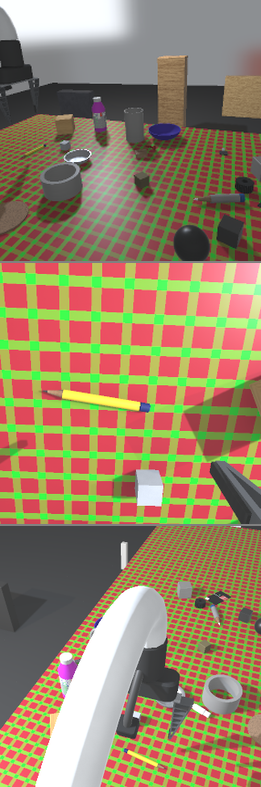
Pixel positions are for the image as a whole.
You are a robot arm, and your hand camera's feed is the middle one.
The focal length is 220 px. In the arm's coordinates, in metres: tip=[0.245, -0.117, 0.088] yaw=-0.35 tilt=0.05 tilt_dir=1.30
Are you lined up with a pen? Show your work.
Pen: pixel (100, 400)
Going straight down, the gripper lands at: (102, 389)
Error right in the picture ≈ -0.001 m
Error up in the picture ≈ -0.009 m
Picture right, in the arm's axes = (cos(yaw), sin(yaw)) = (cos(-0.35), sin(-0.35)) = (0.939, -0.343)
Picture up, in the arm's axes = (-sin(yaw), cos(yaw)) = (0.343, 0.939)
Move = error right × picture right + error up × picture up = -0.001 × (0.939, -0.343) + (-0.009) × (0.343, 0.939) = (-0.004, -0.008) m
Target = tip + move = (0.245, -0.117) + (-0.004, -0.008) = (0.241, -0.125) m
Length of the move = √((-0.004)² + (-0.008)²) = 0.009 m
Lined up (within 0.02 m)? 0.009 < 0.02, so yes
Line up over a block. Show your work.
Block: pixel (148, 487)
Going straight down, the gripper lands at: (102, 389)
Error right in the picture ≈ 0.044 m
Error up in the picture ≈ -0.095 m
Picture right, in the arm's axes = (cos(yaw), sin(yaw)) = (cos(-0.35), sin(-0.35)) = (0.939, -0.343)
Picture up, in the arm's axes = (-sin(yaw), cos(yaw)) = (0.343, 0.939)
Move = error right × picture right + error up × picture up = 0.044 × (0.939, -0.343) + (-0.095) × (0.343, 0.939) = (0.009, -0.104) m
Target = tip + move = (0.245, -0.117) + (0.009, -0.104) = (0.254, -0.221) m
Length of the move = √(0.009² + (-0.104)²) = 0.104 m
Lined up to begin with (within 0.02 m)? 0.104 ≥ 0.02, so no
